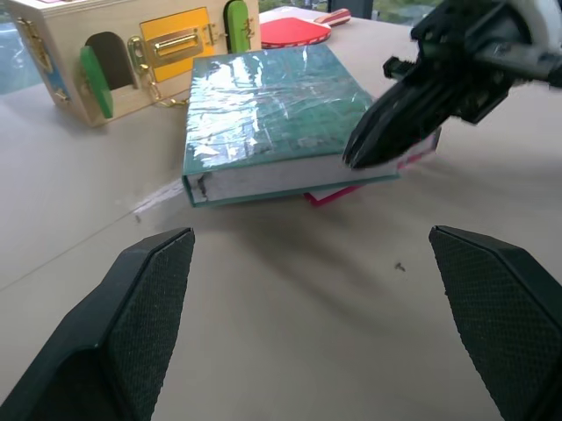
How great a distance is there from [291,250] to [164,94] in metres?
0.289

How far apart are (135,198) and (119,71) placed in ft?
0.585

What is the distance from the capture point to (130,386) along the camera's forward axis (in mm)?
61

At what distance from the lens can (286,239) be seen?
0.827 feet

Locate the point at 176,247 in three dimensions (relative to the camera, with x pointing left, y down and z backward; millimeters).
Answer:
(27, 9, -88)

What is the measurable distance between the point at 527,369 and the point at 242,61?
14.76 inches

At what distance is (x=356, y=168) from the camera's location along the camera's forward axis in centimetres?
21.2

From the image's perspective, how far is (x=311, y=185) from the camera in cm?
24.9

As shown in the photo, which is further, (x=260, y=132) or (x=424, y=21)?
(x=260, y=132)

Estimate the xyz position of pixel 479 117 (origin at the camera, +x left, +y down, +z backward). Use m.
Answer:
(-0.117, -0.057, -0.202)

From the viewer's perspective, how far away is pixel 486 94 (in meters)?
0.191

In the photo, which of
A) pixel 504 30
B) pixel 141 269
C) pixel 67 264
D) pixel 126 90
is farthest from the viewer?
pixel 126 90

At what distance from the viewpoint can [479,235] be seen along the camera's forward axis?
3.45 inches

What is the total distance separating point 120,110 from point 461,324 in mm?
411

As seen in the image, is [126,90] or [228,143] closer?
[228,143]

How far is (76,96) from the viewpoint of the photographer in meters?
0.355

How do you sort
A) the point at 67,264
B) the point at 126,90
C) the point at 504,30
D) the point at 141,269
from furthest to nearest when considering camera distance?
1. the point at 126,90
2. the point at 67,264
3. the point at 504,30
4. the point at 141,269

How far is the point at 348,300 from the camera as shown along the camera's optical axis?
0.212 m

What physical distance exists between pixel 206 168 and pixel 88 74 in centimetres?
18.8

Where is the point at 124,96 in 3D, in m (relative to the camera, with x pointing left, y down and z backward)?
(0.181, -0.133, -0.390)

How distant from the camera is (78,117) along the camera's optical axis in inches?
15.53

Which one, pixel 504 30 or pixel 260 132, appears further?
pixel 260 132

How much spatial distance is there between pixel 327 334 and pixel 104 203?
0.694ft
